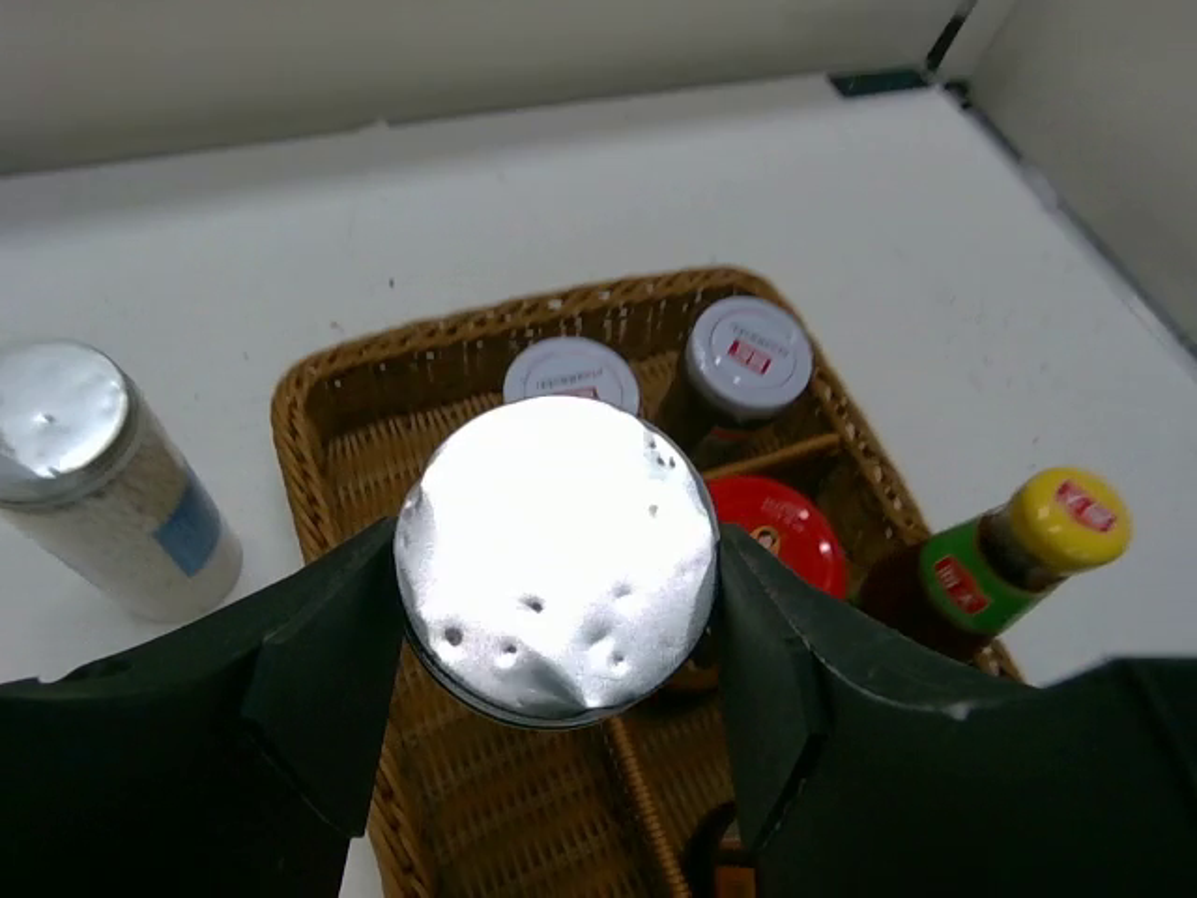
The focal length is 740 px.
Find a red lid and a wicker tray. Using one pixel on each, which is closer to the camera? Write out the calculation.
Red lid: at (775, 513), depth ≈ 26.9 cm
Wicker tray: at (489, 809), depth ≈ 32.9 cm
Depths: 26.9 < 32.9
Closer to the camera: red lid
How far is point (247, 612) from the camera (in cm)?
9.5
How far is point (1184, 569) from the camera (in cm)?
46.3
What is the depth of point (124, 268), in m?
0.44
